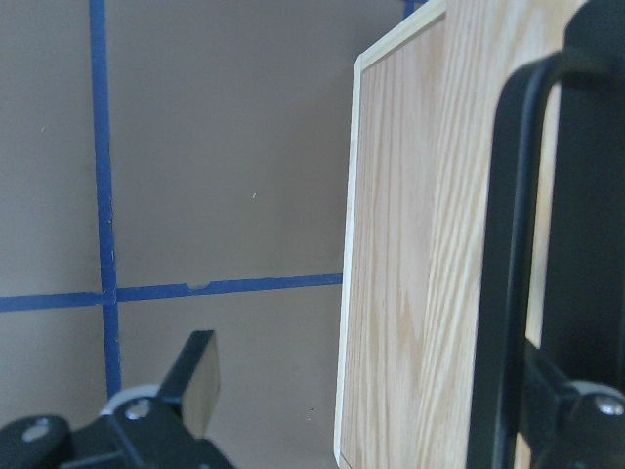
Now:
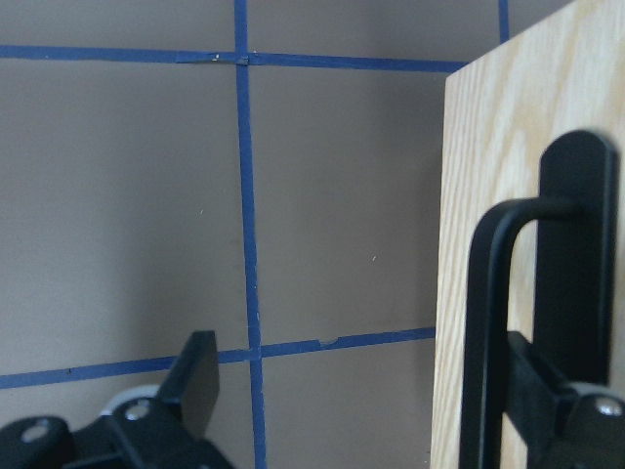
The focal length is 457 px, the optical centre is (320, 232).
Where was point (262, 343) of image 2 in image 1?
[118, 286]
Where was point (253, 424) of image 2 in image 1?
[107, 377]
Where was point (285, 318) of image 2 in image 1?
[147, 258]
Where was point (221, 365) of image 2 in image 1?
[67, 309]
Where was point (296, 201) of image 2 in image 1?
[161, 125]
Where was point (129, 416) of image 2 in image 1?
on the gripper
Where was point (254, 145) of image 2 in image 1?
[110, 55]
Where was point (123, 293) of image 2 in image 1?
out of view
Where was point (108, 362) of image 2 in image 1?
out of view
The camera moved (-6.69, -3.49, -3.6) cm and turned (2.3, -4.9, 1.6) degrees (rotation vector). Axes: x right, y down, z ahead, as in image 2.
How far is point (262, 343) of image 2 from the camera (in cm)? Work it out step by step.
Same point in image 1: (118, 286)
Lens distortion: small
Without the rotation = (118, 286) rotated by (-2.3, 4.9, -1.6) degrees = (164, 308)
Parallax in x = 164 - 262 = -98 px
Pixels from centre = 164 - 320 = -156 px
Depth = (focal length * move right - pixels from centre * move ahead) / parallax = (457 * (-6.69) - (-156) * (-3.6)) / (-98) = (-3057.33 - 561.6) / (-98) = -3618.93 / (-98) = 36.9 cm
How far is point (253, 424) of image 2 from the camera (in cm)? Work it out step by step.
Same point in image 1: (107, 377)
Lens distortion: small
Without the rotation = (107, 377) rotated by (-2.3, 4.9, -1.6) degrees = (155, 397)
Parallax in x = 155 - 253 = -98 px
Pixels from centre = 155 - 320 = -165 px
Depth = (focal length * move right - pixels from centre * move ahead) / parallax = (457 * (-6.69) - (-165) * (-3.6)) / (-98) = (-3057.33 - 594) / (-98) = -3651.33 / (-98) = 37.3 cm
